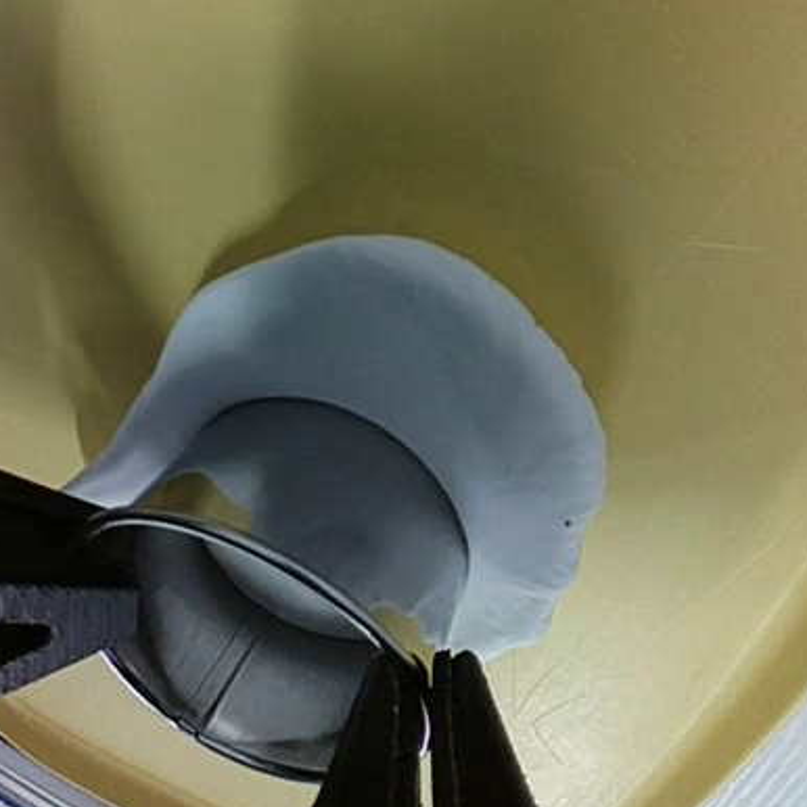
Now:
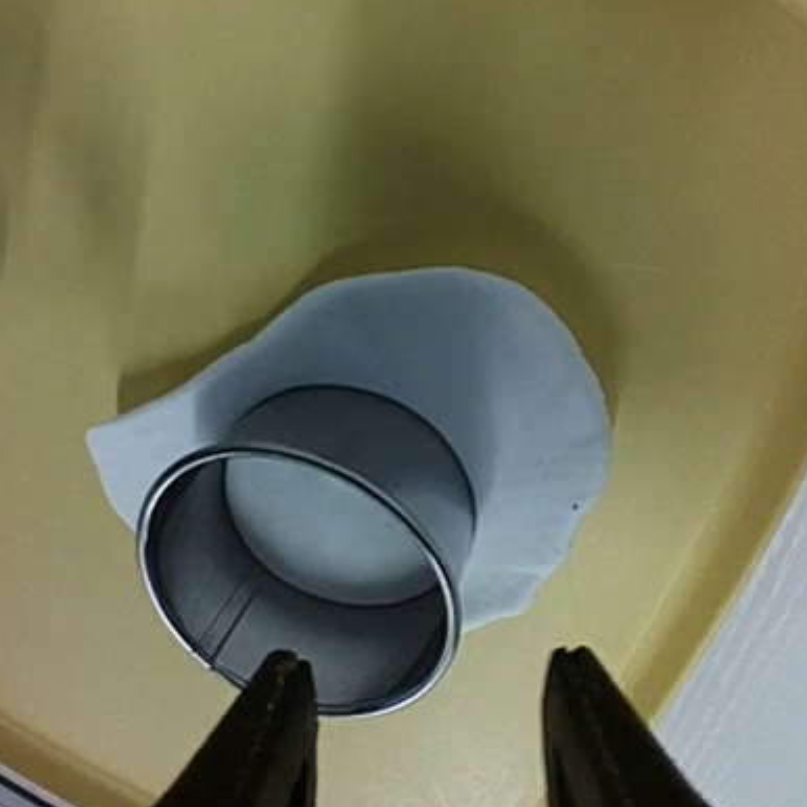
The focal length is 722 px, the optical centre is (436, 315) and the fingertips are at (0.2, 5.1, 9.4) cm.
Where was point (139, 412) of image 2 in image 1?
[98, 454]
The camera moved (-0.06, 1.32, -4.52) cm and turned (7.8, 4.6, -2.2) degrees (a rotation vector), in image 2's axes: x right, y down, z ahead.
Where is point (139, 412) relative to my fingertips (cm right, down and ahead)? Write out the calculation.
Match in image 1: (98, 454)
Lens distortion: large, but it has little effect on this depth
With the camera's turn undone = (98, 454) rotated by (-7.8, -4.6, 2.2) degrees = (3, 552)
Disparity in y = 552 − 412 = 140 px
Pixels from centre = 552 − 315 = 237 px
Depth = (focal length × move down − pixels from centre × move ahead) ÷ disparity = (722 × 1.32 − 237 × (-4.52)) ÷ 140 = (953.04 − (-1071.24)) ÷ 140 = 2024.28 ÷ 140 = 14.5 cm
Right of the camera ≈ -6.3 cm
Down from the camera ≈ 2.1 cm
From the fingertips = (right, down, depth) − fingertips = (-6.3, 2.1, 14.5) − (0.2, 5.1, 9.4) = (-6.5, -3.0, 5.1) cm
Would closing now pinch that exact spot? no
